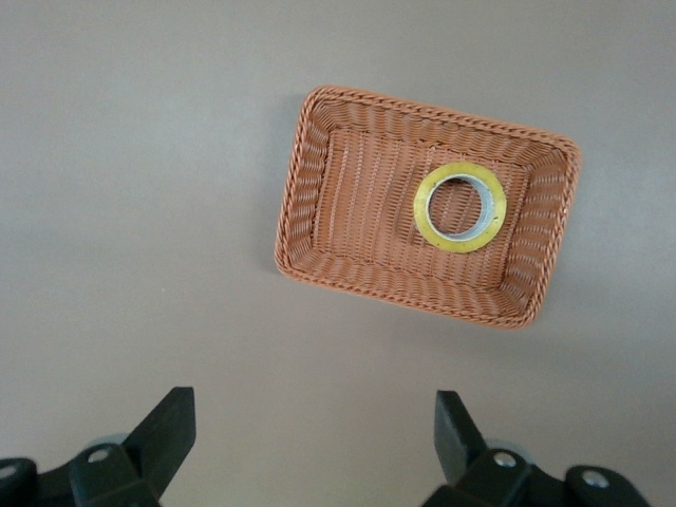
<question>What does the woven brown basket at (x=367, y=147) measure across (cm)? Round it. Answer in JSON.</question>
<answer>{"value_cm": 34}</answer>
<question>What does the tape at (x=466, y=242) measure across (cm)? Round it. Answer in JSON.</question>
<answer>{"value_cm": 11}</answer>
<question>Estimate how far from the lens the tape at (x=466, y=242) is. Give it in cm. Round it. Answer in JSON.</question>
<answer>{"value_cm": 52}</answer>
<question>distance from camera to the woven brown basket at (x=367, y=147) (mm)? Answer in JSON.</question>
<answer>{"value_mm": 555}</answer>
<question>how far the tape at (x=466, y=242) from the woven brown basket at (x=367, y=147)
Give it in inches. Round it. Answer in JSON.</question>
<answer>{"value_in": 7}</answer>
